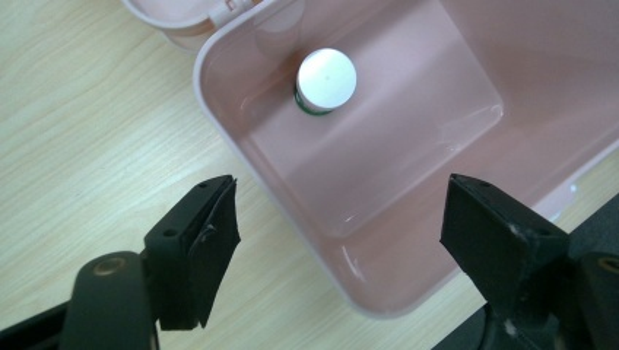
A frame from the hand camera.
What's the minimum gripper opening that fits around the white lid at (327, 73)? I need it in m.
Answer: 0.041 metres
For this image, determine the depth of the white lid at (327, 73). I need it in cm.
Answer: 21.5 centimetres
